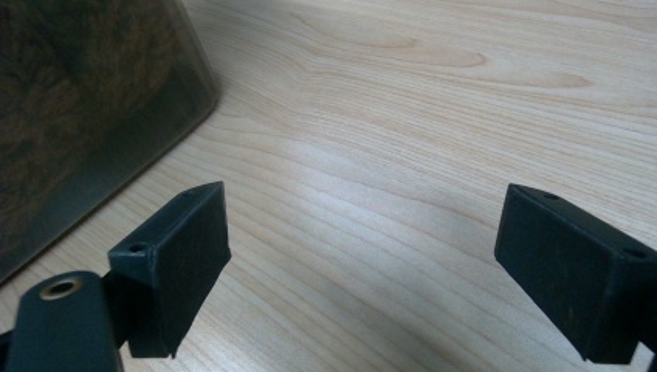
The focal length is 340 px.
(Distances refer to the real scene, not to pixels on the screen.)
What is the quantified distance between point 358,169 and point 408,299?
64mm

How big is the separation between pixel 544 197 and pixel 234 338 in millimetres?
118

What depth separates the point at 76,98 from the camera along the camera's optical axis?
0.474 feet

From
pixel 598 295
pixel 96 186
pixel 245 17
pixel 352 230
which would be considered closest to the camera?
pixel 598 295

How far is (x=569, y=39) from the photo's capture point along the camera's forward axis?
18.5 centimetres

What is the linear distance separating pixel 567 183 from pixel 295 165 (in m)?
0.123

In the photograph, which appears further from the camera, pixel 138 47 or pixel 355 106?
pixel 355 106

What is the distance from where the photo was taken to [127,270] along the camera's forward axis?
6.3cm

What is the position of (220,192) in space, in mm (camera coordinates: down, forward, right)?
(2, 92, -29)

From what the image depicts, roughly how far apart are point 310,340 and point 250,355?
0.079 ft

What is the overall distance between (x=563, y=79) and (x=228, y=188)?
0.180 m

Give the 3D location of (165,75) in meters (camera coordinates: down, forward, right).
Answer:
(-0.056, 0.169, -0.082)

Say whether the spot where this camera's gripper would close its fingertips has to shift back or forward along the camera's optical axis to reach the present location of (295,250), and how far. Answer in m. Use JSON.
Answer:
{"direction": "forward", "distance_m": 0.036}

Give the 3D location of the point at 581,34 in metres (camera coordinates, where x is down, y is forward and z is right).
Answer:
(-0.083, 0.185, 0.141)

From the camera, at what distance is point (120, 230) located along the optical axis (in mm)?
170

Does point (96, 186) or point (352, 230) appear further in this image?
point (96, 186)

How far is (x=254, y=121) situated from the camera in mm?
194

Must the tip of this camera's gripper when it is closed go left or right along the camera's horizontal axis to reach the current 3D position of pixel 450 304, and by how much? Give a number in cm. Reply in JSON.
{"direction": "right", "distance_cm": 3.7}

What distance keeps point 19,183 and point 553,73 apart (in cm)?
25.9

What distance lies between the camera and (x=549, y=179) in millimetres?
145

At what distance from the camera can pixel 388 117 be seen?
0.178m

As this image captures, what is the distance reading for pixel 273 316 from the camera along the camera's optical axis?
0.135 meters

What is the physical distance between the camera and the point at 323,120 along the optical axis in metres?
0.185

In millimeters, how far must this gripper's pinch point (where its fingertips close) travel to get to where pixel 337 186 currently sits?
50

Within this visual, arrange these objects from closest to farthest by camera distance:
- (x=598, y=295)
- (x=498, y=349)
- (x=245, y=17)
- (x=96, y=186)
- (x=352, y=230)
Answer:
(x=598, y=295) → (x=498, y=349) → (x=352, y=230) → (x=96, y=186) → (x=245, y=17)

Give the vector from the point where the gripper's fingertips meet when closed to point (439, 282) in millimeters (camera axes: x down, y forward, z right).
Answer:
(31, 18, 34)

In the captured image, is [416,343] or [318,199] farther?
[318,199]
